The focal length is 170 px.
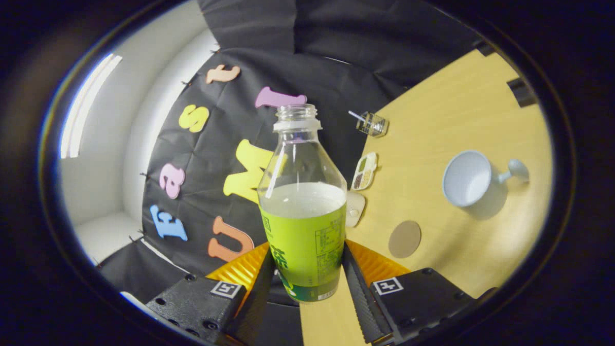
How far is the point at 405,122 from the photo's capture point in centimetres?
48.8

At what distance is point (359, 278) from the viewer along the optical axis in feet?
0.25

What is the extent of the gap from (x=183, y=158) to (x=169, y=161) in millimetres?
151

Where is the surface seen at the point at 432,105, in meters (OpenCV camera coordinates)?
(0.359, -0.227, 0.335)

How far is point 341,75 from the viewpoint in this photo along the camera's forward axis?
0.80 meters

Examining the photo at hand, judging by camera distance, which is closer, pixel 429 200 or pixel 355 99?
pixel 429 200

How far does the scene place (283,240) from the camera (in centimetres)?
9.4

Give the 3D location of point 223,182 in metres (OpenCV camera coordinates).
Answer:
(-0.461, 0.058, 0.823)

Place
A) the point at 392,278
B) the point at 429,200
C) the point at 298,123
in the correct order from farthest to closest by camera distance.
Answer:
the point at 429,200 → the point at 298,123 → the point at 392,278

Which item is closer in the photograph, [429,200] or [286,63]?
[429,200]

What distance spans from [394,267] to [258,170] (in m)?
0.81

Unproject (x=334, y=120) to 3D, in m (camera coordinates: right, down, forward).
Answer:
(0.141, -0.311, 0.816)

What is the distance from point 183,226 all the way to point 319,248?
1107 mm

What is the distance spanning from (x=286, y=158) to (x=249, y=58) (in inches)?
47.48

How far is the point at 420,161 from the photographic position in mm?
348

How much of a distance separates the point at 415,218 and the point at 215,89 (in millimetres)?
1232

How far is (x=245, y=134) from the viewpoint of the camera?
83.3 cm

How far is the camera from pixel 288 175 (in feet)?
0.31

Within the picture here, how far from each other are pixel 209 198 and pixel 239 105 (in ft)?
2.07

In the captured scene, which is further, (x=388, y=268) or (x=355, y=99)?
(x=355, y=99)

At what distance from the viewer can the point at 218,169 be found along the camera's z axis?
82.5cm

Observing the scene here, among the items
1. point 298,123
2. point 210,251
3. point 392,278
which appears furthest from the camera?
point 210,251

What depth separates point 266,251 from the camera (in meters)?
0.12
